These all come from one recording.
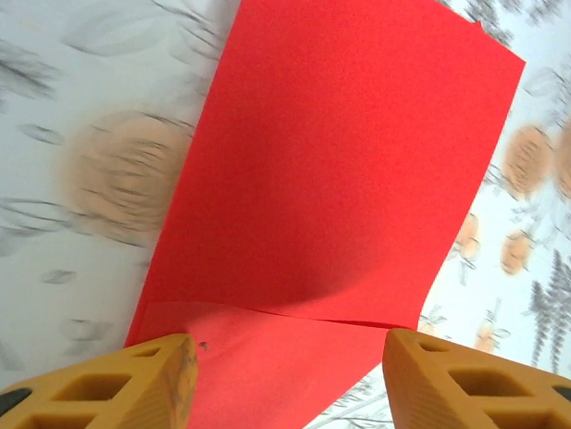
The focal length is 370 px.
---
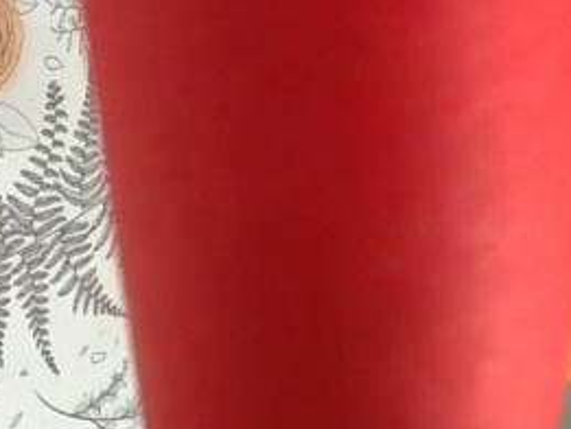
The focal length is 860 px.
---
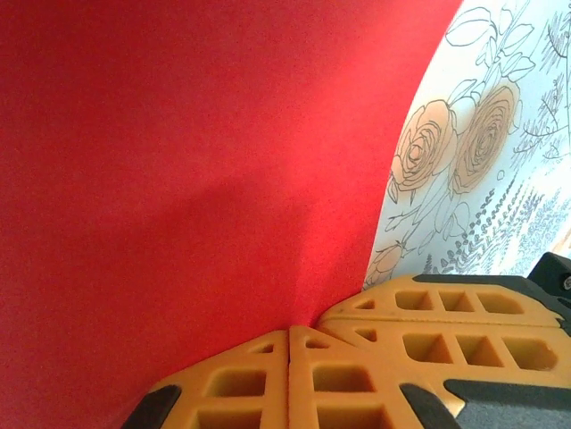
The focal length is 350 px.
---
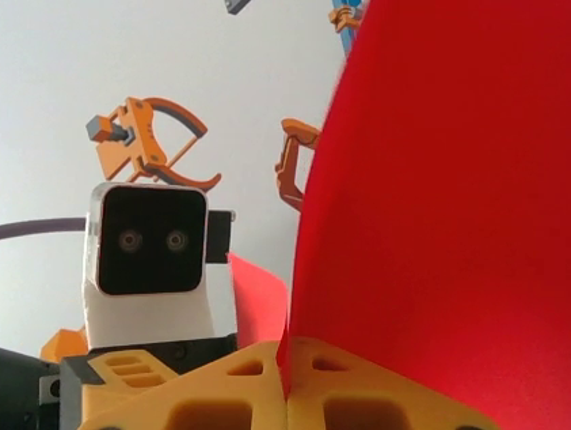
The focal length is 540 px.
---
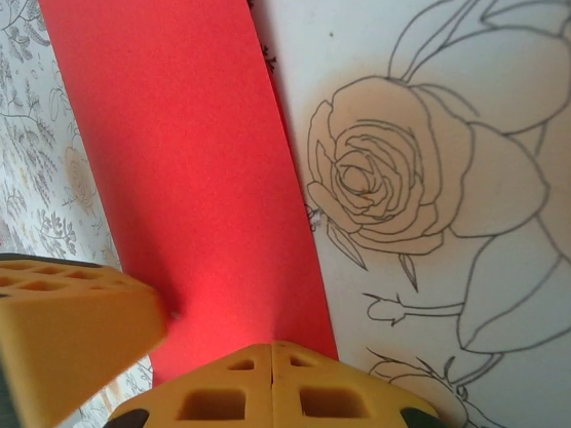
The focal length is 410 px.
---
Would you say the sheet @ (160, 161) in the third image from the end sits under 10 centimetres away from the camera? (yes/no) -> Yes.
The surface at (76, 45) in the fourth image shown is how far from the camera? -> About 65.5 centimetres.
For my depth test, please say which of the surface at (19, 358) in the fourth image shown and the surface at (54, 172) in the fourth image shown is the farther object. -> The surface at (54, 172) in the fourth image shown.
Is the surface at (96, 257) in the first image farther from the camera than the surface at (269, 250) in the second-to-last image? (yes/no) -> No.
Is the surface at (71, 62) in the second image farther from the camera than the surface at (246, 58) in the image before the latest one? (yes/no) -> No.
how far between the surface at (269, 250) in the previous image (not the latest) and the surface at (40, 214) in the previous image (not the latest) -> About 30.5 centimetres.
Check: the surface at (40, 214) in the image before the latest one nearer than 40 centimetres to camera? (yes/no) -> No.
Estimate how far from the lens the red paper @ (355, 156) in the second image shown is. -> About 4.0 centimetres.
